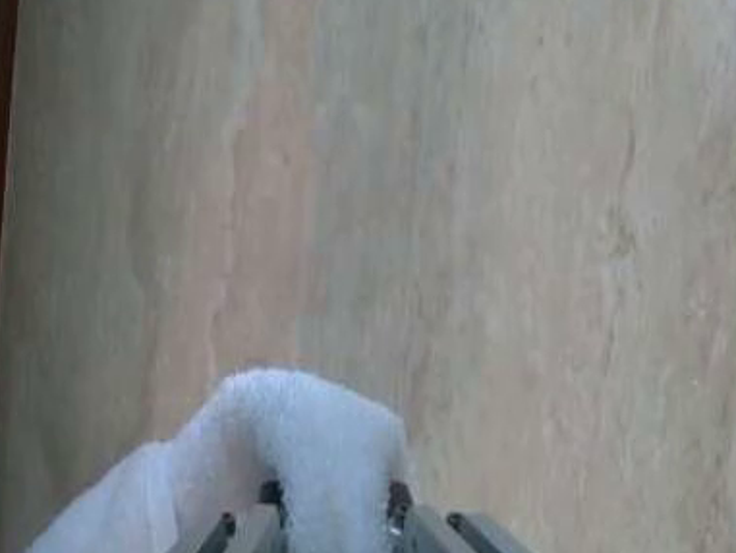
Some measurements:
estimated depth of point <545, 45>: 370 millimetres.
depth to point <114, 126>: 367 millimetres.
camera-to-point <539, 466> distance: 367 millimetres.
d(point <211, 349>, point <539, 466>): 198 millimetres.
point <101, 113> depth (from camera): 367 millimetres.
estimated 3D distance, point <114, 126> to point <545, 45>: 256 millimetres.
